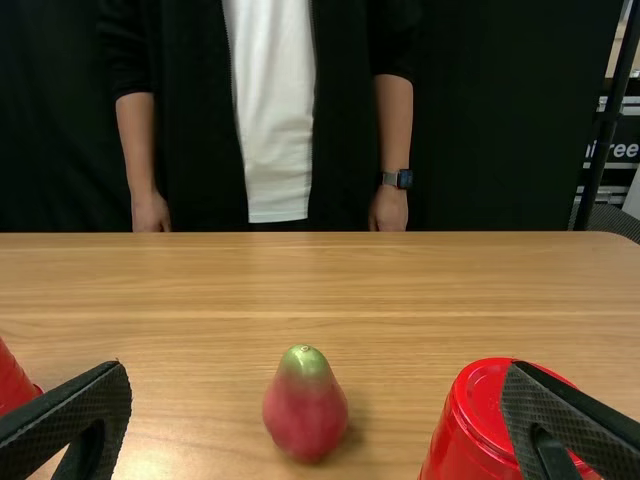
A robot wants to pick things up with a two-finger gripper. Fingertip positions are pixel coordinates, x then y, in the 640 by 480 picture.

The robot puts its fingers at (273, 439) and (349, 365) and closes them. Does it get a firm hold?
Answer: Yes

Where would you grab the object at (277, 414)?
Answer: [[246, 412], [357, 373]]

